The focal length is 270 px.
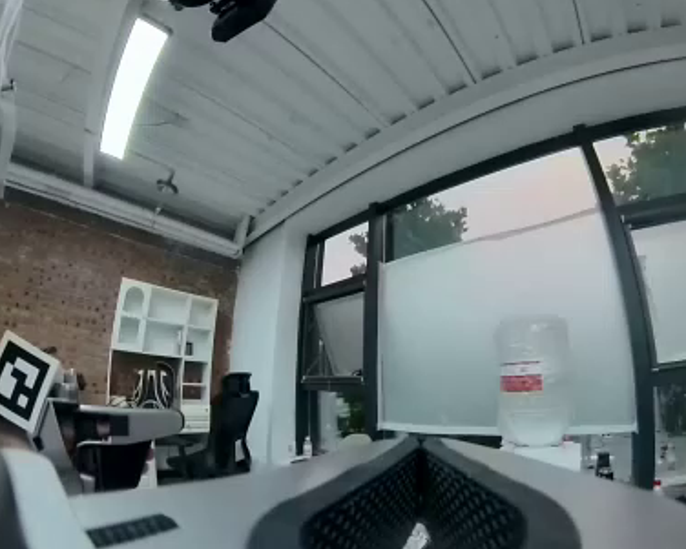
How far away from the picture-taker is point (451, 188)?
1984 mm

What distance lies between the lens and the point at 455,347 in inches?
62.62

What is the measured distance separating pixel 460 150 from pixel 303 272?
1925mm

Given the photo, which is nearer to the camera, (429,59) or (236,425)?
(429,59)

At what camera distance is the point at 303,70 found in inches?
65.54

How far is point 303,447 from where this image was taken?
2.379m

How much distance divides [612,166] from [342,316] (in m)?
2.361

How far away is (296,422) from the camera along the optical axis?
2.472 m

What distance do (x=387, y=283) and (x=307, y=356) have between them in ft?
3.729

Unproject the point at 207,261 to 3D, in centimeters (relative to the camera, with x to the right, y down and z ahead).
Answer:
(-167.0, -17.4, 345.2)

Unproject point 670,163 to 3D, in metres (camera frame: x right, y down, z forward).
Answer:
(1.775, -0.745, 0.831)

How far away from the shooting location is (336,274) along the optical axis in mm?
2762

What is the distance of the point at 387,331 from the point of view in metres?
2.046

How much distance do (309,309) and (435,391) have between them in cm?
157.5

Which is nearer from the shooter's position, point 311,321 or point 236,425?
point 236,425

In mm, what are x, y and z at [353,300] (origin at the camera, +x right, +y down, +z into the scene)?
(84, 223, 2465)

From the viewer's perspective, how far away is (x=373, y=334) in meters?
2.059

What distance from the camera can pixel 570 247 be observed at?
119.4cm

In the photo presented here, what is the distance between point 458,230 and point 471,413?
124.0cm

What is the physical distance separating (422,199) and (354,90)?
37.86 inches

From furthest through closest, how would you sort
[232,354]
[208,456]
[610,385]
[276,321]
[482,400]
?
[232,354]
[276,321]
[208,456]
[482,400]
[610,385]

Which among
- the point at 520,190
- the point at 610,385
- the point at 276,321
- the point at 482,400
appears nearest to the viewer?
the point at 610,385

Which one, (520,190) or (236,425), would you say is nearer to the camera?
(520,190)
